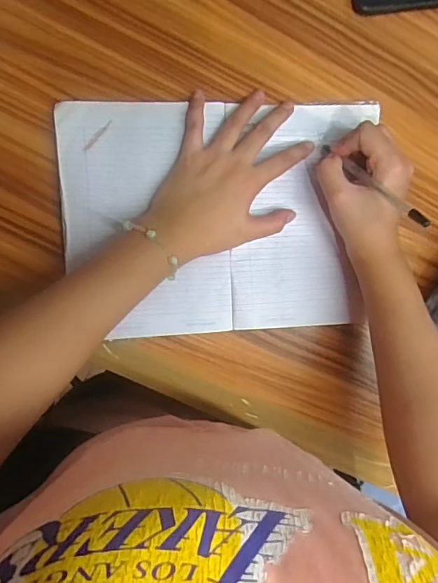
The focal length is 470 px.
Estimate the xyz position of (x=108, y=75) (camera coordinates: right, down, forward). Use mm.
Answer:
(-94, -184, 397)

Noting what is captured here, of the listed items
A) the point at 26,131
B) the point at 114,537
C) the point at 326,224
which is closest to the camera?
the point at 114,537

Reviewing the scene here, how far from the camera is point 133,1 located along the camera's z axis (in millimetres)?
392

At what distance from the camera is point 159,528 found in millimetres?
174

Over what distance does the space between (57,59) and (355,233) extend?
28.8 centimetres

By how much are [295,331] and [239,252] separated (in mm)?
93

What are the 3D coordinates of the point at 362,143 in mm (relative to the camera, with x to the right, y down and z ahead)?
(116, -120, 376)

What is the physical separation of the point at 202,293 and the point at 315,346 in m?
0.124

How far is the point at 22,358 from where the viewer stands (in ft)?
0.911

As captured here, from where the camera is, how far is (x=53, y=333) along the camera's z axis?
0.964ft

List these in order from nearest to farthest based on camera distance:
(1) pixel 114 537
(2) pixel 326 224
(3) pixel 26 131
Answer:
(1) pixel 114 537, (3) pixel 26 131, (2) pixel 326 224

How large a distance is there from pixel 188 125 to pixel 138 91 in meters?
0.055

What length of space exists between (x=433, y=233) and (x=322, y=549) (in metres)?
0.352

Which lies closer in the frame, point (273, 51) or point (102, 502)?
point (102, 502)

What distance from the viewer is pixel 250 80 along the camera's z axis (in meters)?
0.412

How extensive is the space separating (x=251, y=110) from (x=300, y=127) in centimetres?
4.9

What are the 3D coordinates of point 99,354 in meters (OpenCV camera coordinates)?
(-0.107, 0.056, 0.414)

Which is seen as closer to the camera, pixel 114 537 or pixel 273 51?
pixel 114 537

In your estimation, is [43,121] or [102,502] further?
[43,121]

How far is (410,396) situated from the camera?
1.138ft

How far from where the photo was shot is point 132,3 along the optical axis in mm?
392

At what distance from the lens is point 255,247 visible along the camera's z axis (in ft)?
1.393

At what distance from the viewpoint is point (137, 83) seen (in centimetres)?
40.1
